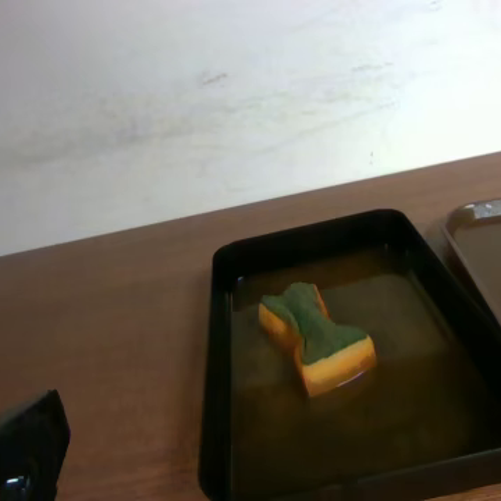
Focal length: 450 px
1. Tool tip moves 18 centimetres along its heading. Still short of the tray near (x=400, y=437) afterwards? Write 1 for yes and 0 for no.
0
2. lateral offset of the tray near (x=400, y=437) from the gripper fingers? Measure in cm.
6.6 centimetres to the right or so.
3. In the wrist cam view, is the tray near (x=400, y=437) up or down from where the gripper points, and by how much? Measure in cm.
It's 15.0 centimetres down.
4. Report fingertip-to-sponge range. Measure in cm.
Estimated at 22.7 centimetres.
